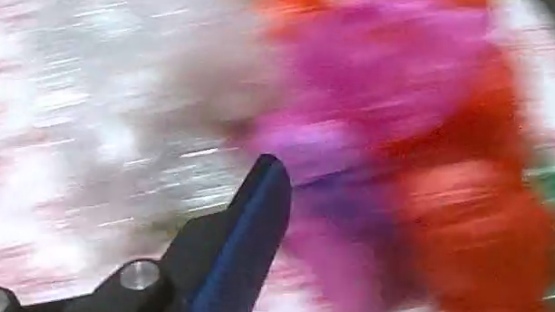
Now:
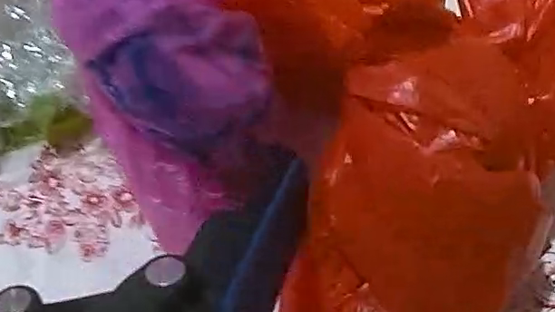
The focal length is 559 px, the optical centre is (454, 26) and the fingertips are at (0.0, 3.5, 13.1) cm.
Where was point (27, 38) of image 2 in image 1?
[189, 161]
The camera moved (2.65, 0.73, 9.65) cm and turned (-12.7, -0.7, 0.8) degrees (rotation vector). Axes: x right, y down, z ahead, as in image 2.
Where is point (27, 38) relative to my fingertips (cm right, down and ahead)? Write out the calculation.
Match in image 1: (189, 161)
Lens distortion: too large to triangulate
Depth by eye ≈ 14.4 cm
Right of the camera ≈ -14.1 cm
Down from the camera ≈ 0.4 cm
From the fingertips = (right, down, depth) - fingertips = (-14.1, 0.4, 14.4) - (0.0, 3.5, 13.1) = (-14.1, -3.1, 1.3) cm
If I closed now, would that point be between the fingertips? no
